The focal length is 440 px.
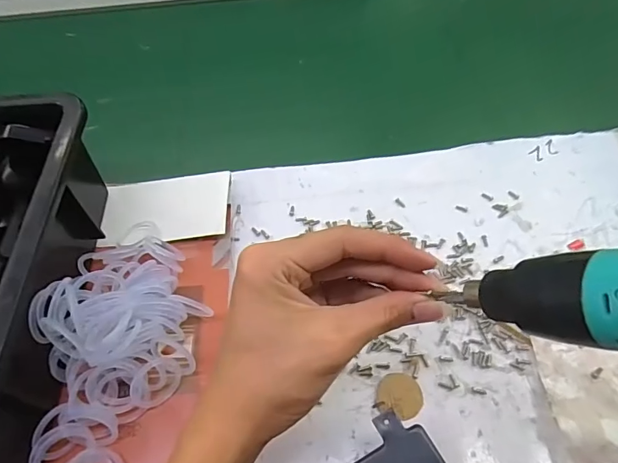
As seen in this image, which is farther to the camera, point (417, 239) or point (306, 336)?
point (417, 239)

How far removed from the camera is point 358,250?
0.683ft

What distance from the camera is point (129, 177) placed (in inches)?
25.04

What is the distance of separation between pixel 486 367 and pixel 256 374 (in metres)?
0.175

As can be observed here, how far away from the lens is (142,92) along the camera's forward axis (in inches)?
24.26

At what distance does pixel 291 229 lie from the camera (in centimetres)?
35.9

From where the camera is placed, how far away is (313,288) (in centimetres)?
24.1

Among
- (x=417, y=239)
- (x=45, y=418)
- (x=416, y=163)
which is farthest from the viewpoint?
(x=416, y=163)

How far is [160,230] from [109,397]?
0.418ft

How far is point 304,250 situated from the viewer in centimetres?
20.6

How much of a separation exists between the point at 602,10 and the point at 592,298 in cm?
135.5

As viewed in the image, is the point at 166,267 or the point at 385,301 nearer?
the point at 385,301

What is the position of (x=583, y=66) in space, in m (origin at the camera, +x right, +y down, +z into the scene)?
(0.761, -0.460, 1.262)

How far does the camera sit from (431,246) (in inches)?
13.79

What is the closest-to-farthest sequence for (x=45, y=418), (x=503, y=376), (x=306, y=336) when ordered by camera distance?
1. (x=306, y=336)
2. (x=45, y=418)
3. (x=503, y=376)

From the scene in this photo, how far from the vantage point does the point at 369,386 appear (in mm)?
290

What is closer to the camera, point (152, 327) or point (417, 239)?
point (152, 327)

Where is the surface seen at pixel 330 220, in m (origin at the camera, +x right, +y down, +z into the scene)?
(0.017, -0.009, 0.363)

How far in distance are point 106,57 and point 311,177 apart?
1.273 feet

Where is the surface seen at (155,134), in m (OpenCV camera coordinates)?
(-0.227, -0.143, 0.639)

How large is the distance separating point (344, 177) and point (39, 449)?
289mm

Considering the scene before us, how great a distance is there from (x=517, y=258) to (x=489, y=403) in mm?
114

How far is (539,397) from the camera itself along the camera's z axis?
28.5 centimetres
